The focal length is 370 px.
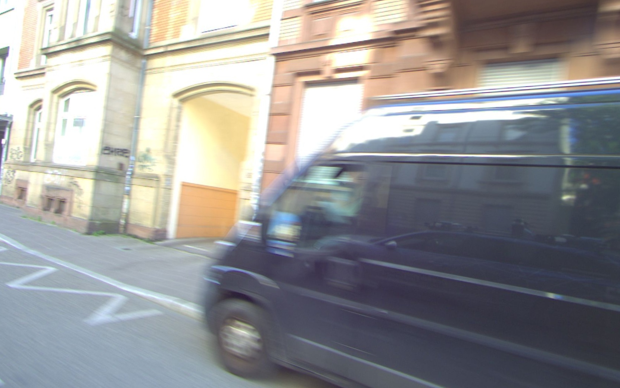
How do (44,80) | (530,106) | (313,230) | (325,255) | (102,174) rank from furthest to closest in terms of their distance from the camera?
1. (44,80)
2. (102,174)
3. (313,230)
4. (325,255)
5. (530,106)

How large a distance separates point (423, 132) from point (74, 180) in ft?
34.9

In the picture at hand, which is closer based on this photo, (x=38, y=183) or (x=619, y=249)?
(x=619, y=249)

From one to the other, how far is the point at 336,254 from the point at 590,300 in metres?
1.51

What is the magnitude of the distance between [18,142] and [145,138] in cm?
823

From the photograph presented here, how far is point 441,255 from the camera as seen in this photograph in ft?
7.59

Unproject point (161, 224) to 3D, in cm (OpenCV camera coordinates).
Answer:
(-403, 80, 999)

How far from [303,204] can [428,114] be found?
1.14 metres

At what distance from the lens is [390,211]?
2545mm

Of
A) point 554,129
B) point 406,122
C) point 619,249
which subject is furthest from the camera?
point 406,122

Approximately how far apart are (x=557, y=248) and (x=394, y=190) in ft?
3.21

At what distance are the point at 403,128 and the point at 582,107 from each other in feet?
3.29

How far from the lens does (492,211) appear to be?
2188mm

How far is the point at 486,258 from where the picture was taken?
2154mm

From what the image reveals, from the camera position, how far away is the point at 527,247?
6.75 ft

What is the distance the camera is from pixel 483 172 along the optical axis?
2.23 m

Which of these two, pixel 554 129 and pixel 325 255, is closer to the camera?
pixel 554 129

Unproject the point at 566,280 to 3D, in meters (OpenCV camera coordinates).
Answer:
(1.38, 0.45, 1.95)

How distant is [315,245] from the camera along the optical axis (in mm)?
2888

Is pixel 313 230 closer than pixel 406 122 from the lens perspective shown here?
No

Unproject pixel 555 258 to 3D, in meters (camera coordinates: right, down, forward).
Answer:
(1.33, 0.33, 1.98)

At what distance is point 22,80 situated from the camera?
593 inches

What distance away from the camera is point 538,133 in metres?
2.11
